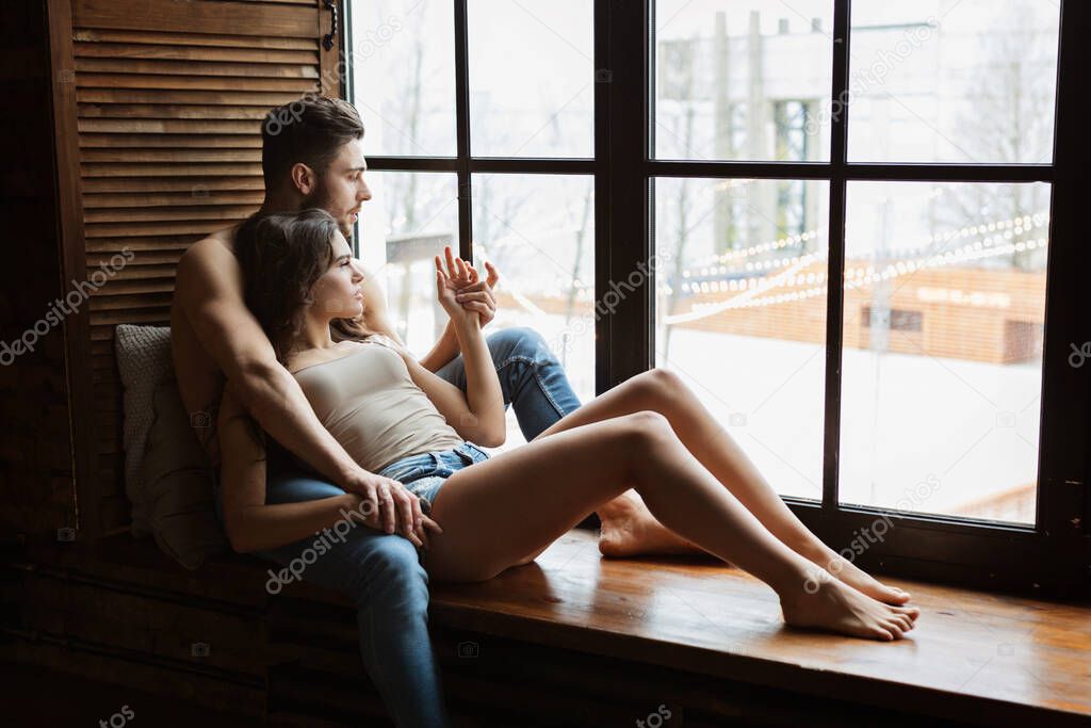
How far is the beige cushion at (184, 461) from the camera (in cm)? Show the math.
Edges: (160, 385), (196, 569)
Physical size ≈ 39.2 cm
Apparent size = √((196 - 160)² + (569 - 385)²) = 187 px
Focal length ≈ 1180 px
Depth = focal length × physical size / apparent size = 1180 × 39.2 / 187 = 247.4 cm
